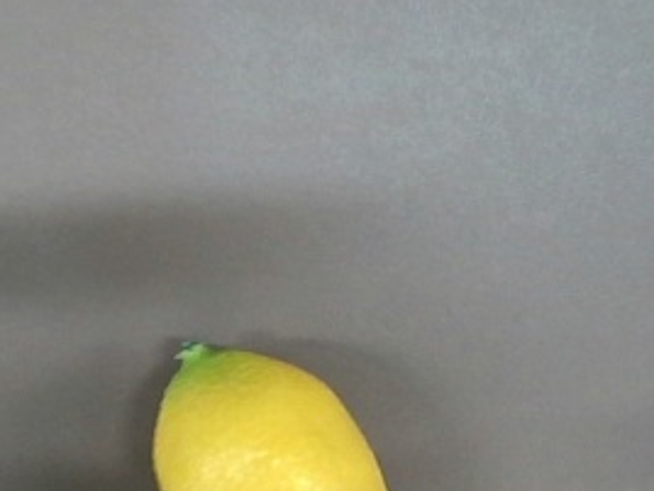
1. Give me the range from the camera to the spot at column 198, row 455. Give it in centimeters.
27.1
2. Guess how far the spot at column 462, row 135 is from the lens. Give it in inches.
12.3
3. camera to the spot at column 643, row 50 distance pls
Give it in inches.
12.3
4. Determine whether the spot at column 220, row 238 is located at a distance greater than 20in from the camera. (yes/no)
no
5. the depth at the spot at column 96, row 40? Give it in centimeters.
30.4
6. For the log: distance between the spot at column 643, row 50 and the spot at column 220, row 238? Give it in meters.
0.147
